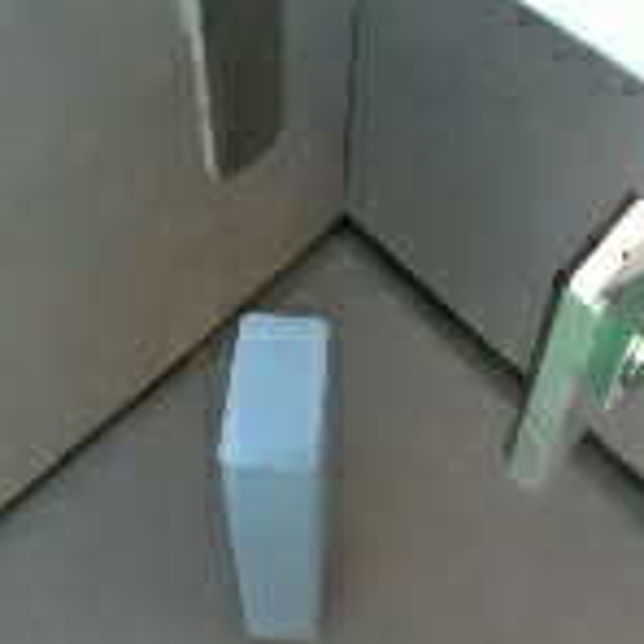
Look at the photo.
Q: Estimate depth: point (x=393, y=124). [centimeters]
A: It's 40.7 cm away.
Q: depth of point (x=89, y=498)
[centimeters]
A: Point (x=89, y=498) sits about 32.5 cm away.
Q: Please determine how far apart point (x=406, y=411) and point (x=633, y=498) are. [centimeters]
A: They're about 11.5 cm apart.
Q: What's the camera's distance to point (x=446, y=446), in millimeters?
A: Around 341 mm.
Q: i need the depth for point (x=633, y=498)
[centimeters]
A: Somewhere near 32.4 cm.
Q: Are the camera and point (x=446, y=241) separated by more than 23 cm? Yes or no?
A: Yes.
